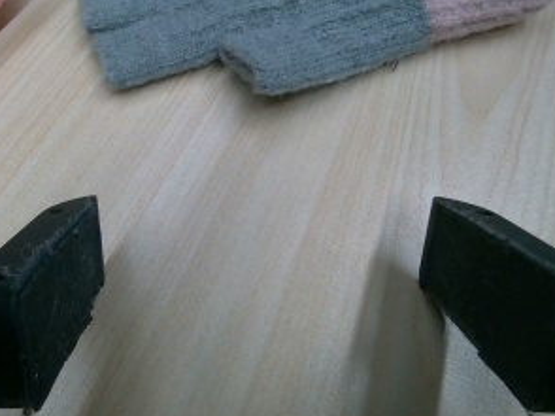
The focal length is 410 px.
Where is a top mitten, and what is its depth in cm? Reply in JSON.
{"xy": [302, 27], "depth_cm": 13.1}
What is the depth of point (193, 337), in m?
0.097
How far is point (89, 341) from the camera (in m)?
0.096
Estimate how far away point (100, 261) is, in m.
0.096
